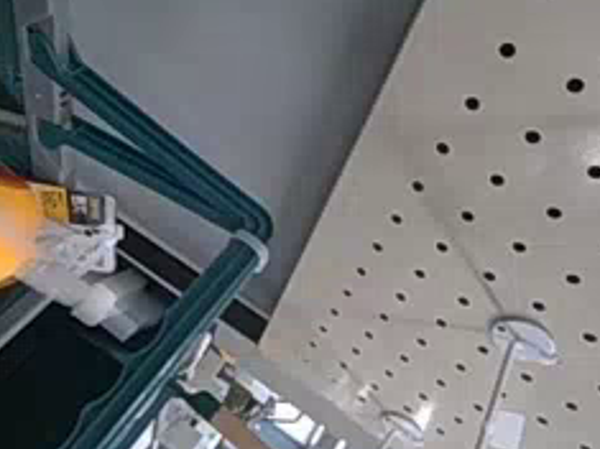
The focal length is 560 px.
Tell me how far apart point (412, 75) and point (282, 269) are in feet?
0.79

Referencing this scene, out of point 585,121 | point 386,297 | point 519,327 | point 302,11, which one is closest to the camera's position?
point 585,121

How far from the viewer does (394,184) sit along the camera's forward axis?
0.30 metres

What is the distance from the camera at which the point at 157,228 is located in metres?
0.52

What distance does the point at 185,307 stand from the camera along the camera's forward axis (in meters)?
0.18

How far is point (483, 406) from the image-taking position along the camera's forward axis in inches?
15.35

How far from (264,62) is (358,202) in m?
0.10

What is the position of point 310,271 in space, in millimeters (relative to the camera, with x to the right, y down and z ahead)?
(6, 33, 391)

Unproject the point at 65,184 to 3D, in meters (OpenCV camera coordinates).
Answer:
(-0.121, -0.020, 0.274)

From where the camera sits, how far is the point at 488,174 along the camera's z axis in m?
0.27

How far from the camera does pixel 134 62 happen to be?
39.0 cm

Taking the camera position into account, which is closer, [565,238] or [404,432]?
[565,238]

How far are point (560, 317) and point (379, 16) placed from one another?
0.598 feet

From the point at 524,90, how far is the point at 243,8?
0.16 m

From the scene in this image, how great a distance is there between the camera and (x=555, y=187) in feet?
0.83

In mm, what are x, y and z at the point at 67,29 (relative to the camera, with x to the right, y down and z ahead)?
(-92, -78, 210)

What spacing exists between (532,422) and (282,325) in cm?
19.0

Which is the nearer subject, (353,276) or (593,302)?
(593,302)

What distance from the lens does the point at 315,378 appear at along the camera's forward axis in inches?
19.22

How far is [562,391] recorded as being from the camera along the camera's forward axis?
0.34 metres

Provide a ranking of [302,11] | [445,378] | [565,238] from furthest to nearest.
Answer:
[445,378]
[302,11]
[565,238]

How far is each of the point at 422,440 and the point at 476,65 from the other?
0.33 metres
